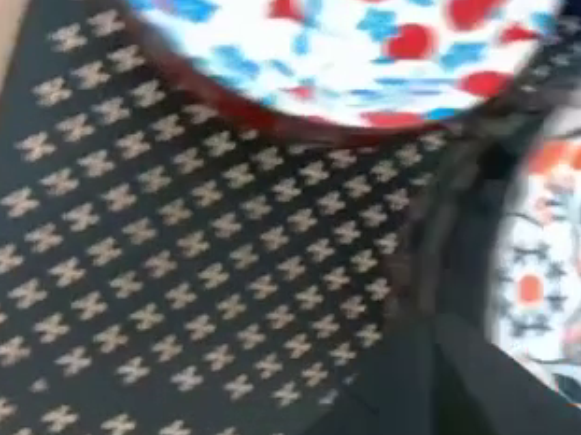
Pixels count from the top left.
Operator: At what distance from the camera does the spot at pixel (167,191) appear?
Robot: 18.5 centimetres
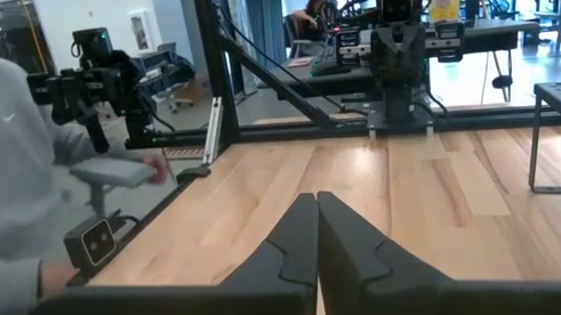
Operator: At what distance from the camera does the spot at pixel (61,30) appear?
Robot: 417.8 centimetres
